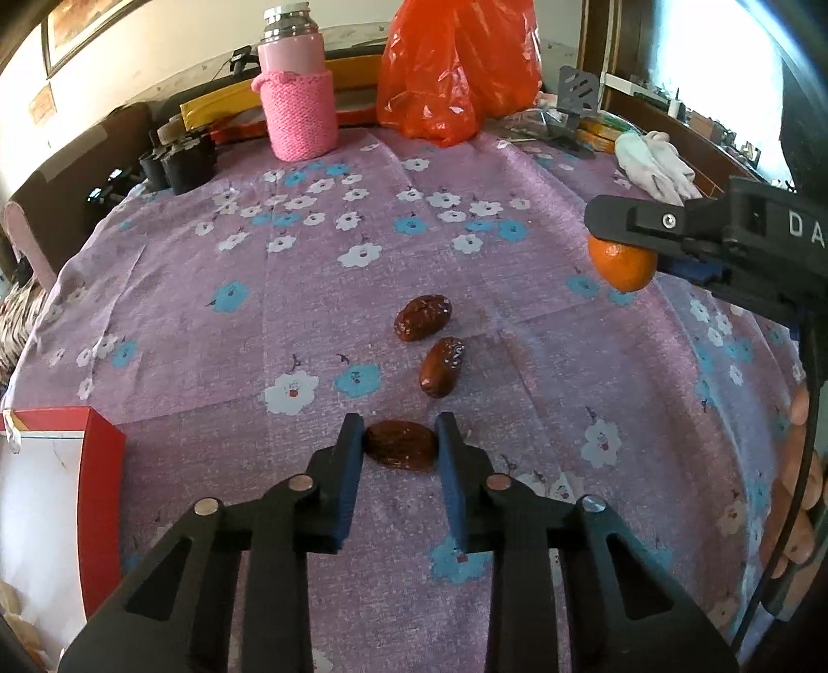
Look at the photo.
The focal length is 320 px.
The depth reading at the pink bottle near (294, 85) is 9 inches.
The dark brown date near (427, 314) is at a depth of 6 inches.
